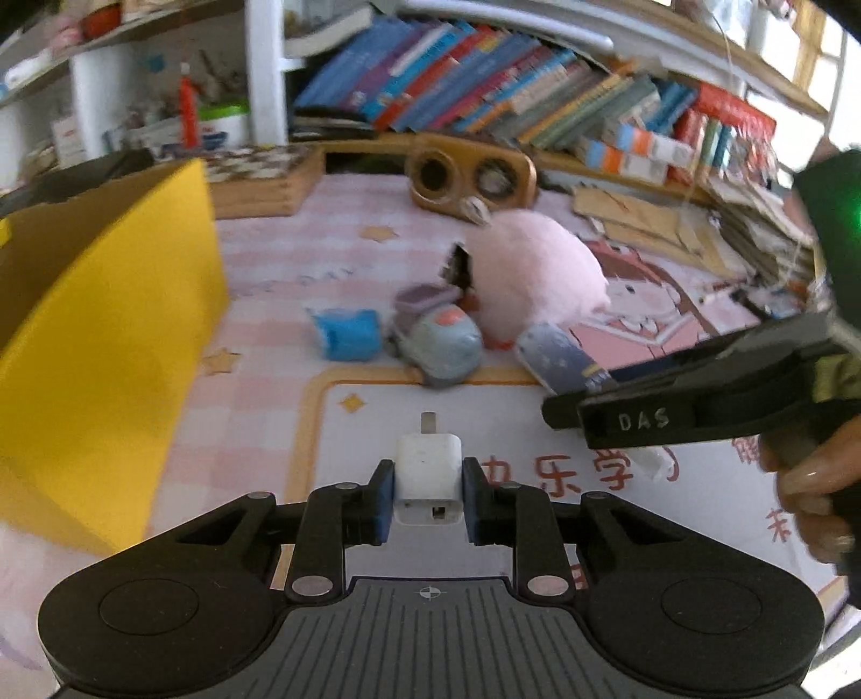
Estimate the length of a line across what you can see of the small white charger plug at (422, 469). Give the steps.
Real size ≈ 2.2 cm
Opposite edges: (394, 469), (461, 469)
Size in the image = 461 - 394 = 67 px
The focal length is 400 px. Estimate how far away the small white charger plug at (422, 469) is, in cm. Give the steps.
Distance = focal length · real size / size in the image = 400 · 2.2 / 67 = 13.1 cm
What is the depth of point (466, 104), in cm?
50.1
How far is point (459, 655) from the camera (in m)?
0.04
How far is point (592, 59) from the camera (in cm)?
43.2
